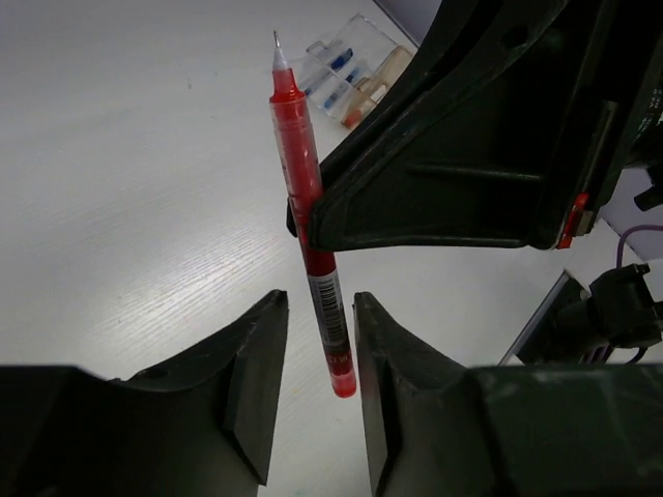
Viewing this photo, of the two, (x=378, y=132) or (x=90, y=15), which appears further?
(x=90, y=15)

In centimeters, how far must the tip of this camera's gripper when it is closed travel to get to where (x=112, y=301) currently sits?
27.7

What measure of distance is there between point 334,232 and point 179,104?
43.9 cm

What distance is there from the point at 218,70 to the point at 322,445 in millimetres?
464

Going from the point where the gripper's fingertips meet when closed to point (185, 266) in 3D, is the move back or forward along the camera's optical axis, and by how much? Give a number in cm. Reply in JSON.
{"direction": "forward", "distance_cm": 24.2}

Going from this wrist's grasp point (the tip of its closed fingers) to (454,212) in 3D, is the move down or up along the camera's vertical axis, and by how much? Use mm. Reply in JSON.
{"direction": "up", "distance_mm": 30}

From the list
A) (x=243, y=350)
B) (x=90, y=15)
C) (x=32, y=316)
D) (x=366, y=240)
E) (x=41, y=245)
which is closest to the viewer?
(x=243, y=350)

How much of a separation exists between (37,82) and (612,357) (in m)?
0.79

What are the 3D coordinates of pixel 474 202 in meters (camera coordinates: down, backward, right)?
(-0.018, -0.137, 0.048)

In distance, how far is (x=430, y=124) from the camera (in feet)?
0.37

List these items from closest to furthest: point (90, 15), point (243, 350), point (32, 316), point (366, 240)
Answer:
point (243, 350) < point (366, 240) < point (32, 316) < point (90, 15)

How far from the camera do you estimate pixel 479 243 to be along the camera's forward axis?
0.458ft

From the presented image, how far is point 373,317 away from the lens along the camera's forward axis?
0.11 m

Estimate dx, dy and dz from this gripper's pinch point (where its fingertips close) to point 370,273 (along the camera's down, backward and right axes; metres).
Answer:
(0.007, -0.328, 0.048)

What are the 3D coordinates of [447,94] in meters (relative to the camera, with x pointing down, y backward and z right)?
(-0.045, -0.113, 0.032)

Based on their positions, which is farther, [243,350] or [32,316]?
[32,316]

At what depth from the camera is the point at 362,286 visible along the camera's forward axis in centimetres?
46.5

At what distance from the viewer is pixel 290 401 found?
1.235 feet

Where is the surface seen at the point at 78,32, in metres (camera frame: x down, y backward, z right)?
(-0.256, -0.463, -0.296)

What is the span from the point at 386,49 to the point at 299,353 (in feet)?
1.57

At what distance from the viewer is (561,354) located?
0.54m

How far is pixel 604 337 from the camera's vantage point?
1.605ft

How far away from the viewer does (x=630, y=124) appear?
124 mm

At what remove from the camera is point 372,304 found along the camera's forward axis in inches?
4.90

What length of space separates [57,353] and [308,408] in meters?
0.21

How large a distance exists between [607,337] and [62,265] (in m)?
0.57

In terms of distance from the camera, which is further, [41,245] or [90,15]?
[90,15]
